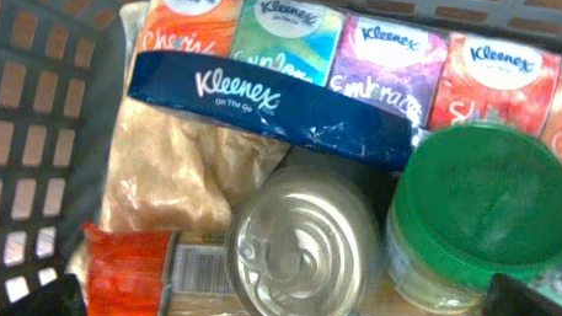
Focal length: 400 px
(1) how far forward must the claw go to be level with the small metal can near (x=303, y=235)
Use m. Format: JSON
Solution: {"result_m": 0.08}
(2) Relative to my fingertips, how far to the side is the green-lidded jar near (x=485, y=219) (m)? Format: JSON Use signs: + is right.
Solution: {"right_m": 0.07}
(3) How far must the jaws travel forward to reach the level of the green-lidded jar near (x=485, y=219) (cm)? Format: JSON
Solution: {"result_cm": 5}
